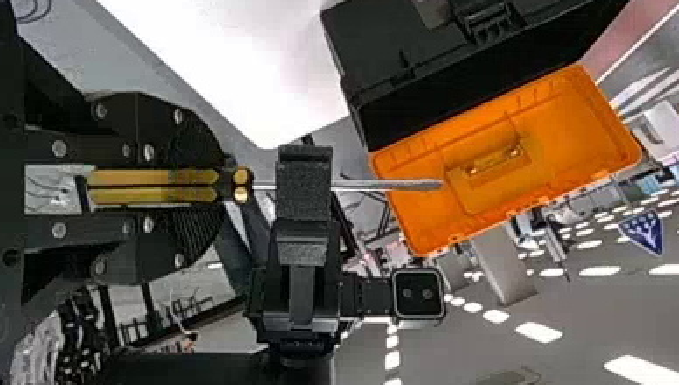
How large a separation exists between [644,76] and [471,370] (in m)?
4.46

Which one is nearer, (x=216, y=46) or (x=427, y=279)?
(x=427, y=279)

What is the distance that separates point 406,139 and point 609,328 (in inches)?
218.13

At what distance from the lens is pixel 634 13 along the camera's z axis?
2.94 meters

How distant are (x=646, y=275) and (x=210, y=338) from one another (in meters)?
6.25

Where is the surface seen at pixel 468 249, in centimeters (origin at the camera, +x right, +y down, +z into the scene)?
(266.6, 118.1, 784.9)

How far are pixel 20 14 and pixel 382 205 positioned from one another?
426.3cm

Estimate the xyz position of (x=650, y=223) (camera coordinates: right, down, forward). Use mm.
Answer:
(3456, 342, 4153)

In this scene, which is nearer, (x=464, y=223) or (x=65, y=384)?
(x=464, y=223)

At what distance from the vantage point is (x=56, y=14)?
1.13 m

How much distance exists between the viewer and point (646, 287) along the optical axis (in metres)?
5.09

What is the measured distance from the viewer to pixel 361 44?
44.8cm

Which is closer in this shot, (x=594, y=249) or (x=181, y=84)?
(x=181, y=84)

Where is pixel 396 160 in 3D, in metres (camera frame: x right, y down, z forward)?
(0.093, -0.053, 0.622)

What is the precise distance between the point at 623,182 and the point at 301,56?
913.3 cm

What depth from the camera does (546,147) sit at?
592 millimetres

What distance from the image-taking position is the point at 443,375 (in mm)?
5448

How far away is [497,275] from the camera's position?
270.39 inches

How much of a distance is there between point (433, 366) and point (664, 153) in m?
5.72

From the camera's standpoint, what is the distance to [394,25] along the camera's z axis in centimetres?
44.6

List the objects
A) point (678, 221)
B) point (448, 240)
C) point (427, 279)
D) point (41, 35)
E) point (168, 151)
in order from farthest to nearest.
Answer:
1. point (678, 221)
2. point (41, 35)
3. point (448, 240)
4. point (427, 279)
5. point (168, 151)

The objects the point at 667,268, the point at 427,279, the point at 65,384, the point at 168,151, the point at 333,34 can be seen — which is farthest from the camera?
the point at 667,268

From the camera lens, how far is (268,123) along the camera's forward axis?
2.245 ft
